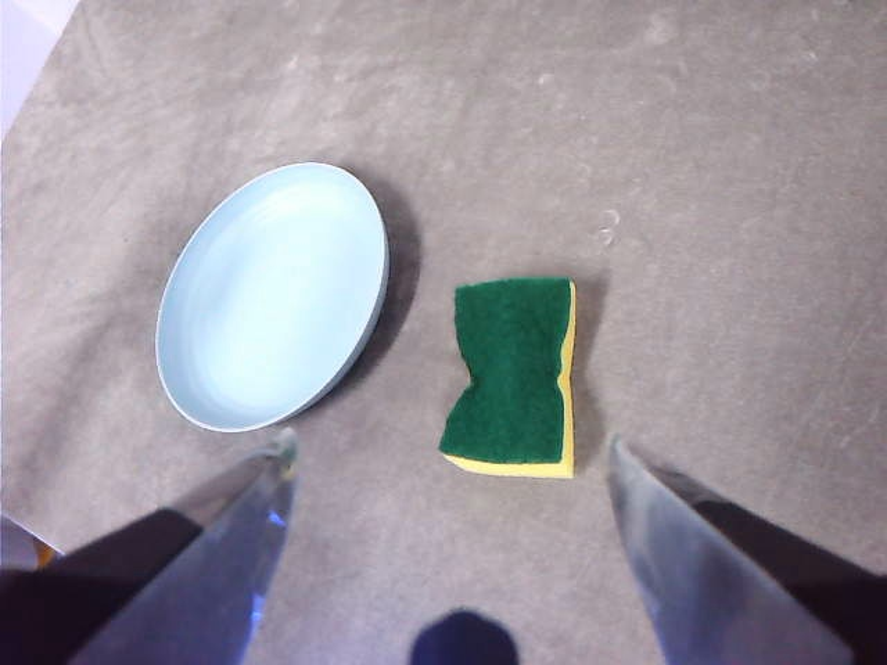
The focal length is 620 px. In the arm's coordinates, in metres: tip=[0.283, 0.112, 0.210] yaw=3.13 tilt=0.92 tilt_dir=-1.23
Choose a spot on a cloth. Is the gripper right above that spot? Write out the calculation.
Cloth: at (510, 376)
Where the gripper would land: (625, 562)
Gap right in the picture ≈ -0.039 m
Gap up in the picture ≈ 0.086 m
Picture right, in the arm's axes = (cos(yaw), sin(yaw)) = (cos(3.13), sin(3.13)) = (-1.000, 0.012)
Picture up, in the arm's axes = (-sin(yaw), cos(yaw)) = (-0.012, -1.000)
Move = gap right · picture right + gap up · picture up = -0.039 · (-1.000, 0.012) + 0.086 · (-0.012, -1.000) = (0.038, -0.086) m
New position = tip + move = (0.283, 0.112) + (0.038, -0.086) = (0.321, 0.026) m
Distance to move = √(0.038² + (-0.086)²) = 0.094 m
Lined up (within 0.02 m)? 0.094 ≥ 0.02, so no
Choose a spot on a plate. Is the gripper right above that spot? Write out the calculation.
Plate: at (272, 295)
Where the gripper would land: (625, 562)
Gap right in the picture ≈ -0.231 m
Gap up in the picture ≈ 0.191 m
Picture right, in the arm's axes = (cos(yaw), sin(yaw)) = (cos(3.13), sin(3.13)) = (-1.000, 0.012)
Picture up, in the arm's axes = (-sin(yaw), cos(yaw)) = (-0.012, -1.000)
Move = gap right · picture right + gap up · picture up = -0.231 · (-1.000, 0.012) + 0.191 · (-0.012, -1.000) = (0.229, -0.194) m
New position = tip + move = (0.283, 0.112) + (0.229, -0.194) = (0.512, -0.082) m
Distance to move = √(0.229² + (-0.194)²) = 0.300 m
Lined up (within 0.02 m)? 0.300 ≥ 0.02, so no
